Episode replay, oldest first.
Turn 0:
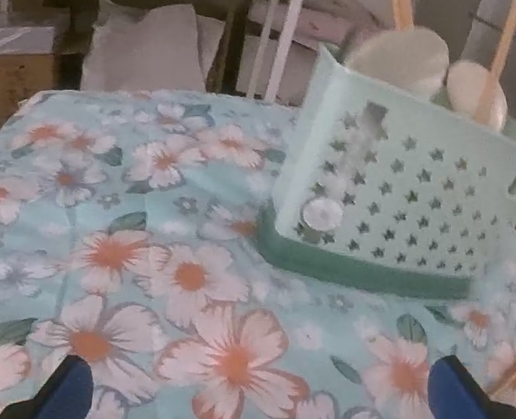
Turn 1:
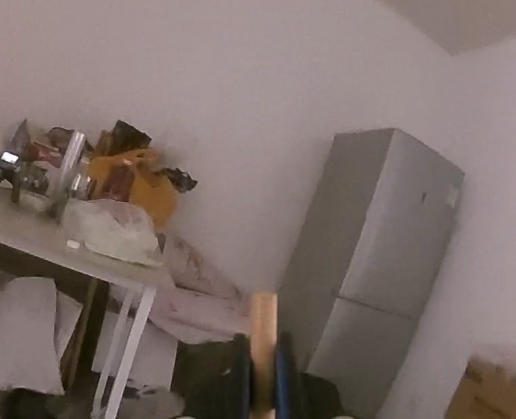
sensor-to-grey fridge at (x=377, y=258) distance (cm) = 196.6
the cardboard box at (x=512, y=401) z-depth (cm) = 120.9
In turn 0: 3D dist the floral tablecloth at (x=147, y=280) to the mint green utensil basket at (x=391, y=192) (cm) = 15.1
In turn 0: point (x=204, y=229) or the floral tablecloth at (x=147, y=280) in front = floral tablecloth at (x=147, y=280)
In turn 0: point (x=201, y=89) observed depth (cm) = 160.2
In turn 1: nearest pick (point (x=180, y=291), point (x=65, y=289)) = point (x=65, y=289)
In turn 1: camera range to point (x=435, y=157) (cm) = 203.6
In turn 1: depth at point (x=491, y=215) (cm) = 195.4
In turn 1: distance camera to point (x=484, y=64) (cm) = 233.6
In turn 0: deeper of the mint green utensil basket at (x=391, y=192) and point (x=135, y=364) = mint green utensil basket at (x=391, y=192)
